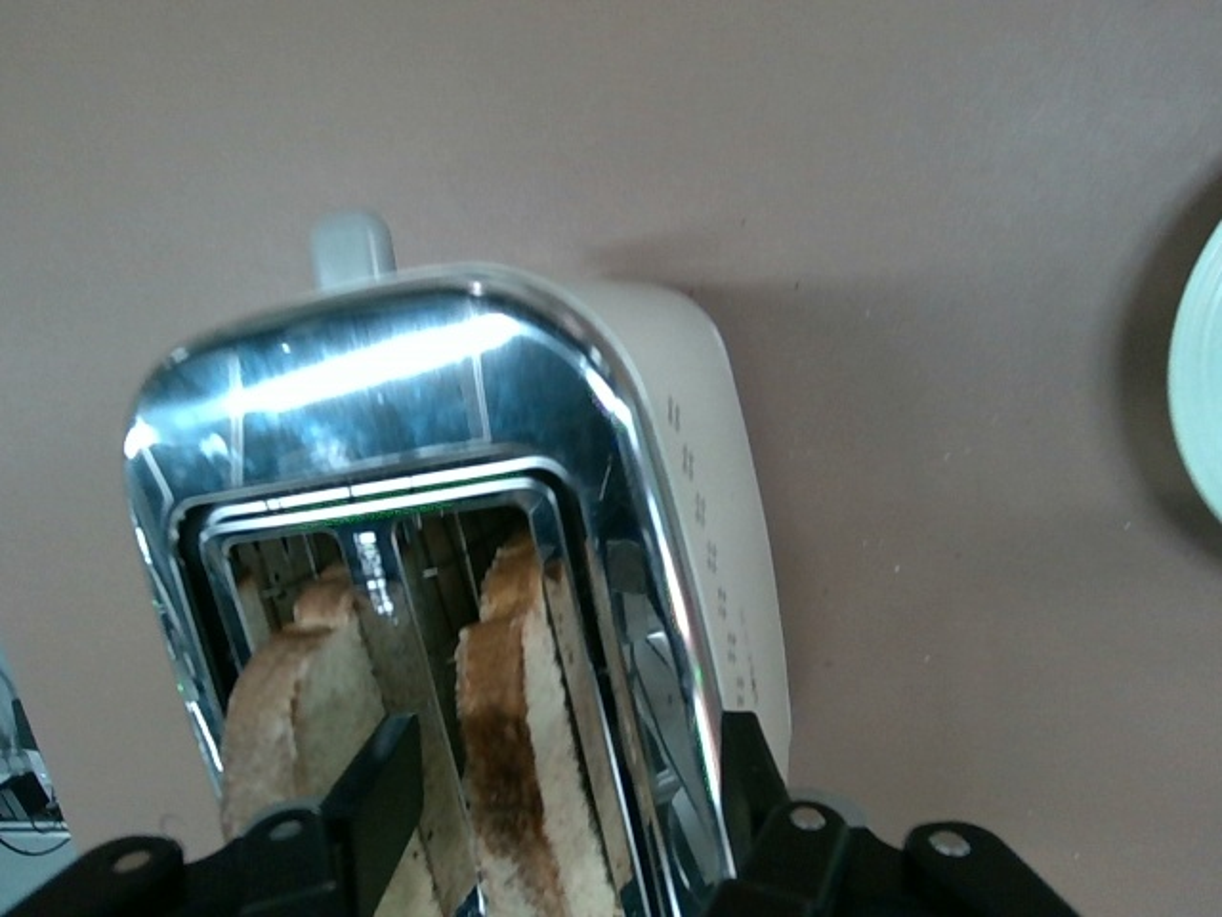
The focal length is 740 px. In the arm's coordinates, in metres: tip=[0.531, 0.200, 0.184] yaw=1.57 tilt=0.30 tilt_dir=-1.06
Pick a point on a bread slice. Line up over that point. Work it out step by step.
Bread slice: at (541, 854)
Going straight down, the gripper lands at: (570, 746)
Offset right in the picture: about -0.001 m
Offset up in the picture: about -0.012 m
Picture right, in the arm's axes = (cos(yaw), sin(yaw)) = (cos(1.57), sin(1.57)) = (0.001, 1.000)
Picture up, in the arm's axes = (-sin(yaw), cos(yaw)) = (-1.000, 0.001)
Move = offset right * picture right + offset up * picture up = -0.001 * (0.001, 1.000) + (-0.012) * (-1.000, 0.001) = (0.012, -0.001) m
Target = tip + move = (0.531, 0.200) + (0.012, -0.001) = (0.543, 0.199) m
Length of the move = sqrt(0.012^2 + (-0.001)^2) = 0.012 m
Lined up already (within 0.02 m)? 0.012 < 0.02, so yes
